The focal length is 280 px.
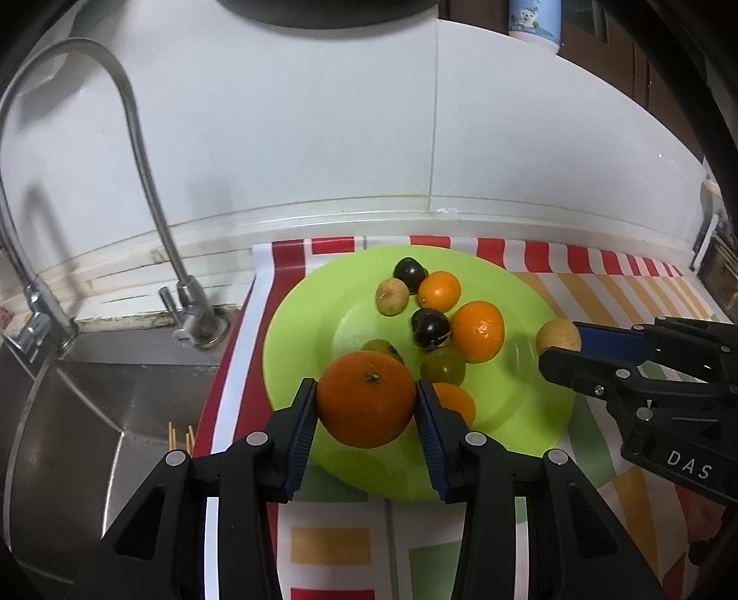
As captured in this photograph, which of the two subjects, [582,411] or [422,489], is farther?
[582,411]

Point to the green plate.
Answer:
[300,323]

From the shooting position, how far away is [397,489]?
115mm

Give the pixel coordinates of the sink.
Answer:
[92,393]

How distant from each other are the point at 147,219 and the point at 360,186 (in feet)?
0.801

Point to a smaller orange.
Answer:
(455, 402)

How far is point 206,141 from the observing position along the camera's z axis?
19.8 centimetres

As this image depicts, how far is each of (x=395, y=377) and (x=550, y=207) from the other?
310mm

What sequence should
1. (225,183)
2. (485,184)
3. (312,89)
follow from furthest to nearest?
(485,184), (225,183), (312,89)

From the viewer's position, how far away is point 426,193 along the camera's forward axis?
0.855 ft

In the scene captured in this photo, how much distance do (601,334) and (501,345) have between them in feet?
0.220

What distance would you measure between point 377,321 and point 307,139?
17.2 centimetres

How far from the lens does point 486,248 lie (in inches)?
10.87

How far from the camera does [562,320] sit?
0.127 metres

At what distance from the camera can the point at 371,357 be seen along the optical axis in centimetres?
10.6

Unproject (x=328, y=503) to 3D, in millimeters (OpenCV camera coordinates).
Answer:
(-20, 100, 125)

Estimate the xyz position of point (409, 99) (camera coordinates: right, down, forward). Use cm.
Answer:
(3.8, -18.7, 19.4)

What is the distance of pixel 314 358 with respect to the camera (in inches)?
7.17

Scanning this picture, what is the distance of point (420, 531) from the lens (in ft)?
0.367

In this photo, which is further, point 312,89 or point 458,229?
point 458,229
